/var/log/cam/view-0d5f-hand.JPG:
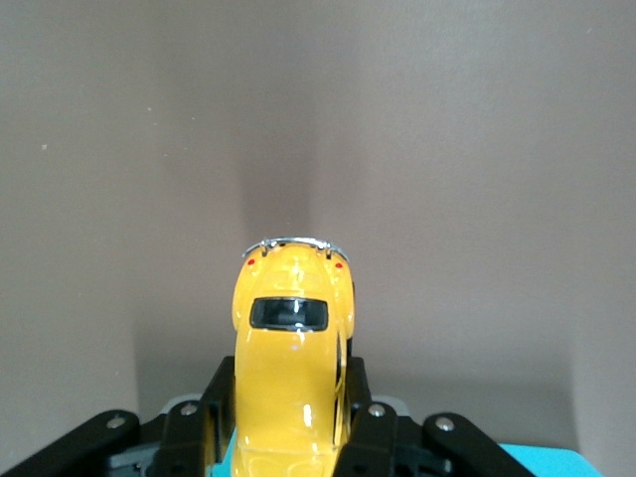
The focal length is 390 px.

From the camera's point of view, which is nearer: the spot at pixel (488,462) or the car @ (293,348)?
spot at pixel (488,462)
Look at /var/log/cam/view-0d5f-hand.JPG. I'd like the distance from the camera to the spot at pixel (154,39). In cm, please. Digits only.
28.6
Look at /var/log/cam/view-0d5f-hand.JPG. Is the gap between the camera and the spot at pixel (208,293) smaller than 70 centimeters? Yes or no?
Yes
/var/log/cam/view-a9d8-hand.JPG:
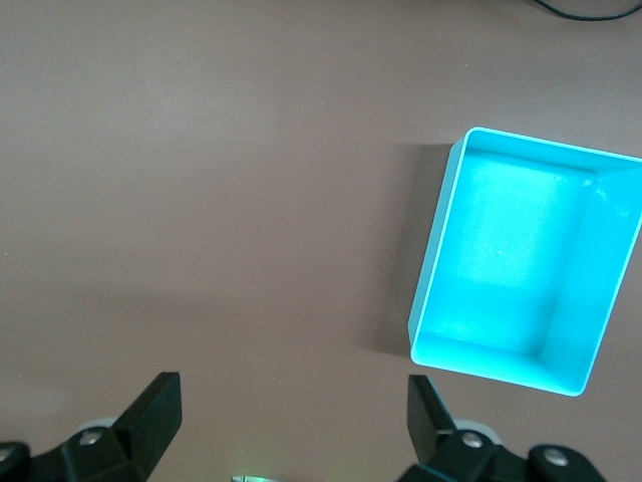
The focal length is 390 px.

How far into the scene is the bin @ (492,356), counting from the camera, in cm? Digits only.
58.6
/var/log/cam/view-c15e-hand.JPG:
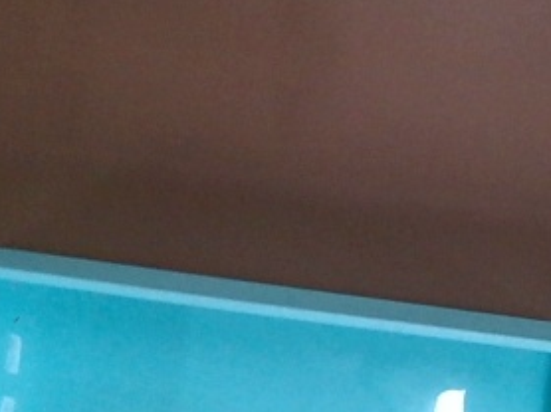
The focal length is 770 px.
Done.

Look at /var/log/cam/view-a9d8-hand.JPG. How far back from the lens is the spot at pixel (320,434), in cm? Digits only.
66.8
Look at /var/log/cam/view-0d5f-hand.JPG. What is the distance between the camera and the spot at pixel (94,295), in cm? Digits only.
31.4
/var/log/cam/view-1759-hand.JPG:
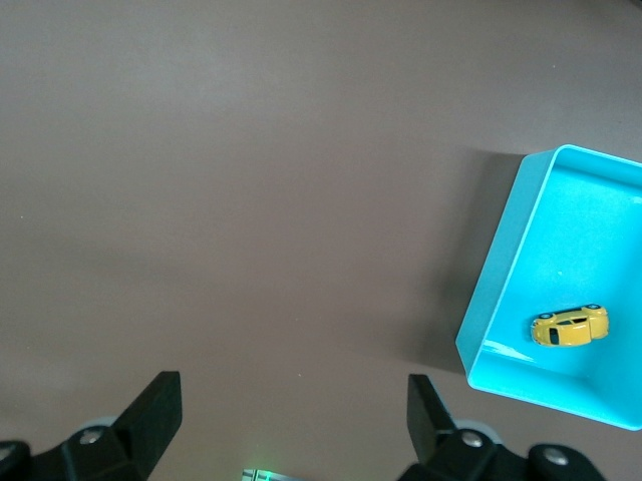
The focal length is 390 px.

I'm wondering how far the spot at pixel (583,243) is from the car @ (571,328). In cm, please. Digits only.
12.2
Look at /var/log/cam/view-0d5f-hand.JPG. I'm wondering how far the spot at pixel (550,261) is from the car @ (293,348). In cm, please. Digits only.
21.6
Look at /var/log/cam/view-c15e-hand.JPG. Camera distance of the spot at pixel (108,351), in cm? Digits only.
38.6
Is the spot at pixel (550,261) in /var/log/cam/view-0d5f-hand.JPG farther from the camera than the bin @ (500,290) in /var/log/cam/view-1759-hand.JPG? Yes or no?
No
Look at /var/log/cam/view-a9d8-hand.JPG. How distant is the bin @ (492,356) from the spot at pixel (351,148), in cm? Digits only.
38.1
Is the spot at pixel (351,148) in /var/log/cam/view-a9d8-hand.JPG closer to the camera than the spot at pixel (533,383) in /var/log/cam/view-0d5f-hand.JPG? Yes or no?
No
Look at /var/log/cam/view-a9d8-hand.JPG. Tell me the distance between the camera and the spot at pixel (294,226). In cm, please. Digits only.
61.4
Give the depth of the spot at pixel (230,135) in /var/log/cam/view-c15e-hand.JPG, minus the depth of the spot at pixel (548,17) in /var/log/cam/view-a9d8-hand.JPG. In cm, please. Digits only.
-16.9
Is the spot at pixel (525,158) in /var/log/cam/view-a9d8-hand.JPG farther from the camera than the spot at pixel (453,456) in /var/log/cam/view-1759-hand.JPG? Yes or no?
Yes
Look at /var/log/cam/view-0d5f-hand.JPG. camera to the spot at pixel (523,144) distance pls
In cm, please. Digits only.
25.9
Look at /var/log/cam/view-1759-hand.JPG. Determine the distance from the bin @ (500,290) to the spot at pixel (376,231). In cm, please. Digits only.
18.9
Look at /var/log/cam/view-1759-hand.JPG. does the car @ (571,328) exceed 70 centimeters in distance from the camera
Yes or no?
No
